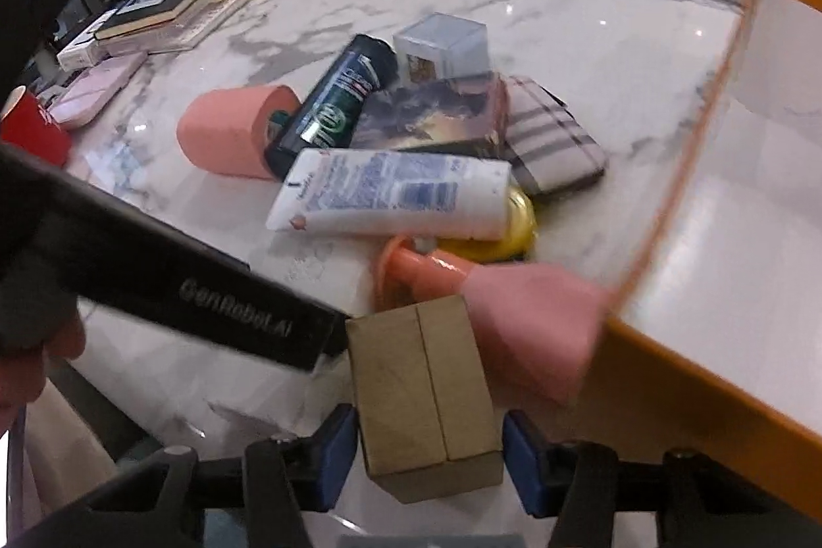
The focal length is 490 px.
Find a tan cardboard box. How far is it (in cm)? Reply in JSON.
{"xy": [423, 399], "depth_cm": 12.9}
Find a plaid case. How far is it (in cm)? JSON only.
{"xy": [551, 152], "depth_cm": 24.6}
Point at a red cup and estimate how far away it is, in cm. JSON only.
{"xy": [39, 135], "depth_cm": 32.8}
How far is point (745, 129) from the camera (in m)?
0.272
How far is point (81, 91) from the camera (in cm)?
43.1
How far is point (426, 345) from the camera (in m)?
0.138
